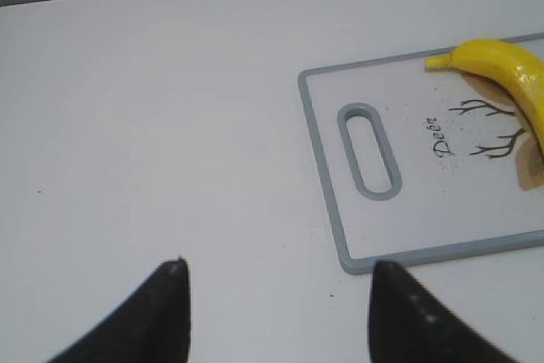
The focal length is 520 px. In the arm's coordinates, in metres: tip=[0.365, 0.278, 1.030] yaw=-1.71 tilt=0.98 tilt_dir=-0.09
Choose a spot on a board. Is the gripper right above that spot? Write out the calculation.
Board: pixel (351, 236)
Where the gripper would land: below the image
Gap right in the image ≈ 0.044 m
Gap up in the image ≈ 0.152 m
Image right, in the arm's axes = (cos(yaw), sin(yaw)) = (cos(-1.71), sin(-1.71)) = (-0.139, -0.990)
Image up, in the arm's axes = (-sin(yaw), cos(yaw)) = (0.990, -0.139)
Move = gap right * image right + gap up * image up = 0.044 * (-0.139, -0.990) + 0.152 * (0.990, -0.139) = (0.144, -0.065) m
New position = tip + move = (0.365, 0.278) + (0.144, -0.065) = (0.509, 0.213) m
Distance to move = sqrt(0.144^2 + (-0.065)^2) = 0.158 m
Lined up (within 0.02 m)? 0.158 >= 0.02, so no
